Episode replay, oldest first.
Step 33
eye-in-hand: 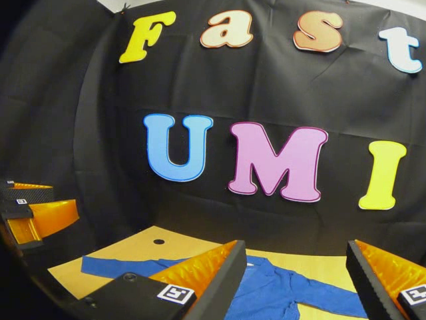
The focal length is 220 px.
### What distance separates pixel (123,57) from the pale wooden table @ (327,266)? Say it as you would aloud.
One hundred sixty-one centimetres.

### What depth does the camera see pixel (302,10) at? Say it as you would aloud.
Seventy-four centimetres.

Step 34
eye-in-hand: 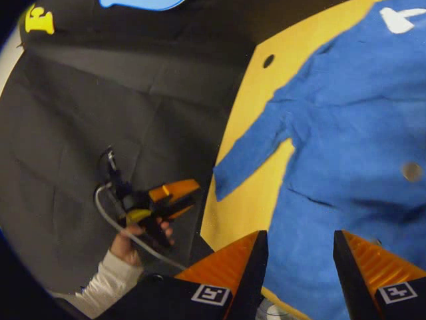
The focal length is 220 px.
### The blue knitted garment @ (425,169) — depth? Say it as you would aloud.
Fourteen centimetres.

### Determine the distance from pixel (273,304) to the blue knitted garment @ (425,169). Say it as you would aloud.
Thirty-eight centimetres.

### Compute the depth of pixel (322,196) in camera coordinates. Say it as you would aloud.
Twenty-seven centimetres.

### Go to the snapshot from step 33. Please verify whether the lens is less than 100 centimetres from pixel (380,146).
Yes.

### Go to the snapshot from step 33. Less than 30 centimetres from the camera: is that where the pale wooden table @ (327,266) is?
No.

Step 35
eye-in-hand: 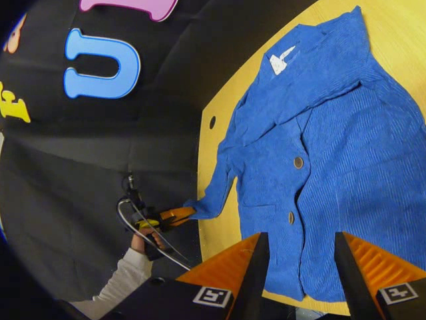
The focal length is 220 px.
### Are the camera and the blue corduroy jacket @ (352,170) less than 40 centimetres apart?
Yes.

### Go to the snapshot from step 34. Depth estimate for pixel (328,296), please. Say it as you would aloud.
Twenty centimetres.

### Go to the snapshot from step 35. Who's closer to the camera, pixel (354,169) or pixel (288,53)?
Pixel (354,169).

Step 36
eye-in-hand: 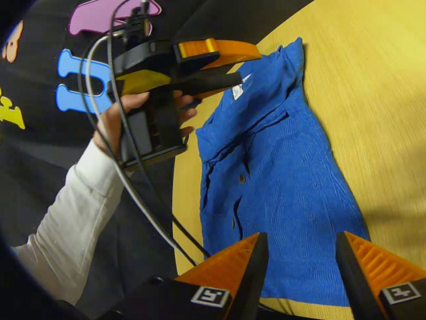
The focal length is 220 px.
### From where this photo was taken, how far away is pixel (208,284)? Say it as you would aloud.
Nine centimetres.

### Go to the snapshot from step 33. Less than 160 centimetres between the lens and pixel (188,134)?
Yes.

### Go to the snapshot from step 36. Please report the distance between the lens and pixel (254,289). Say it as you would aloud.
Nine centimetres.

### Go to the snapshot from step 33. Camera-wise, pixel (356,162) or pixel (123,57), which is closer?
Pixel (356,162).

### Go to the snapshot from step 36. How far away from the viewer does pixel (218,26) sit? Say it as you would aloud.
Fifty-three centimetres.

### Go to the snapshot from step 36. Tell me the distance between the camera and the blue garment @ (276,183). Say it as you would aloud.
Thirty-four centimetres.

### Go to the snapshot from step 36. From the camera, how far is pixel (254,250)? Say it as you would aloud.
Twelve centimetres.

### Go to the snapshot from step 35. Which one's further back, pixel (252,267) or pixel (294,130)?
Pixel (294,130).

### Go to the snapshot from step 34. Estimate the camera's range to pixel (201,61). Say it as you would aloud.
Seventy-nine centimetres.

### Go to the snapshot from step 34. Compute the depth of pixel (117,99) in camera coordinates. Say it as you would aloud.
Eighty centimetres.

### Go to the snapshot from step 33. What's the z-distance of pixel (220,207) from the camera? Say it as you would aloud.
Ninety-six centimetres.

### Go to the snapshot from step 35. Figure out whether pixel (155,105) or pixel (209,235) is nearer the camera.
Pixel (209,235).

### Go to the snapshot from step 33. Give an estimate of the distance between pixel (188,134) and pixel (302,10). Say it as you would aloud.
Eighty-eight centimetres.

